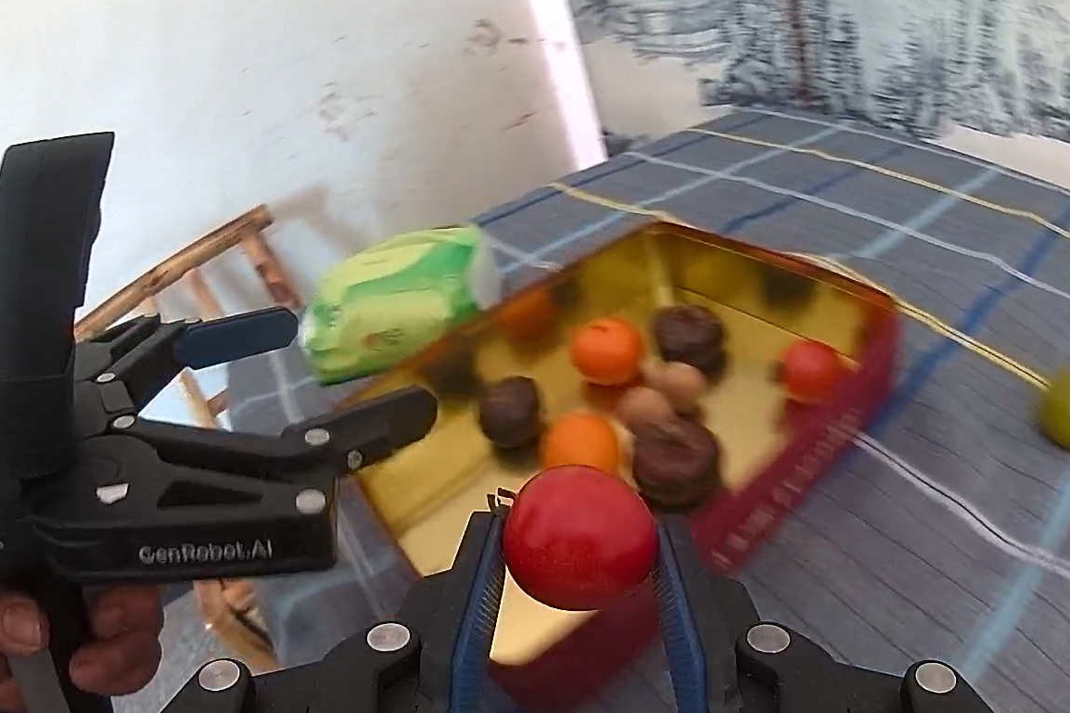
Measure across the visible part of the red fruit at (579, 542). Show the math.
Real size: about 2.9 cm
Endpoints: (553, 607), (607, 474)
Apparent size = sqrt((607 - 553)^2 + (607 - 474)^2) = 144 px
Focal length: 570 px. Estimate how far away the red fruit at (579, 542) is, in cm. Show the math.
Depth = focal length * real size / apparent size = 570 * 2.9 / 144 = 11.5 cm
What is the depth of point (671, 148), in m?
0.622
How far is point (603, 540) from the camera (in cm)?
10.6
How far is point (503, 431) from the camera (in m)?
0.282
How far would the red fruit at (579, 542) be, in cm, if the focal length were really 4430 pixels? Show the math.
Depth = focal length * real size / apparent size = 4430 * 2.9 / 144 = 89.2 cm
